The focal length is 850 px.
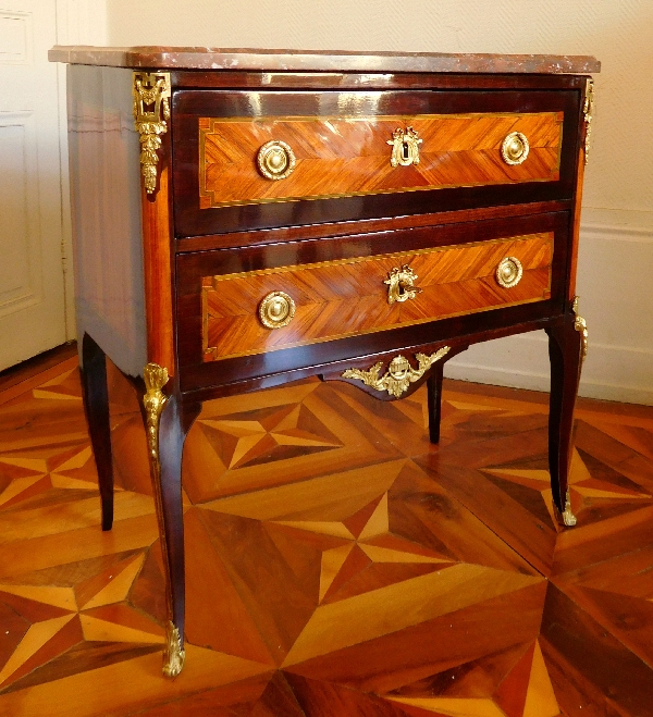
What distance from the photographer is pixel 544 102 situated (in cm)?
132

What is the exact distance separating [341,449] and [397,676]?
2.56 feet

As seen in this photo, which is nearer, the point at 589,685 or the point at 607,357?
the point at 589,685

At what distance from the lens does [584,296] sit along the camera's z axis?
2.28 m

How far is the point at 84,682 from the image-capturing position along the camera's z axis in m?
1.22

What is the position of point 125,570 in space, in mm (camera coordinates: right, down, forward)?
(-350, 370, 1487)

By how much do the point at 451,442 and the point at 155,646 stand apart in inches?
37.2

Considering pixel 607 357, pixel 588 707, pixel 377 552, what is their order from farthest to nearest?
pixel 607 357 → pixel 377 552 → pixel 588 707

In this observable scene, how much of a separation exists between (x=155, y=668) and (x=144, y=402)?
425mm

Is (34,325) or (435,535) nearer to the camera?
(435,535)

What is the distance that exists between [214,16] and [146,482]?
1.32 m

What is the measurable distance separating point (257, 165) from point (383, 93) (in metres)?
0.21

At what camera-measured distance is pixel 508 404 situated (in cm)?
226

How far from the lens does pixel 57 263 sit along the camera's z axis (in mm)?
2572

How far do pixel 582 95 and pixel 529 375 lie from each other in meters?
1.11

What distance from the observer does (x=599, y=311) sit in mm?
2277

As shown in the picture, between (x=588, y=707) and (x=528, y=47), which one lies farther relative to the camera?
(x=528, y=47)

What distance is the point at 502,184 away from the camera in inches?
51.5

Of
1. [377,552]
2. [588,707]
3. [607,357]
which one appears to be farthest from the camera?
[607,357]

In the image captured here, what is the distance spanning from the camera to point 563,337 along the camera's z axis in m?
1.49

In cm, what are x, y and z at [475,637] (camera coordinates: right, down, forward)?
(23, 44, 134)

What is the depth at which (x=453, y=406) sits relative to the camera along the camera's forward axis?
2.24 metres

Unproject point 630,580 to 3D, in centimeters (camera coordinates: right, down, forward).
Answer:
(53, 39, 150)
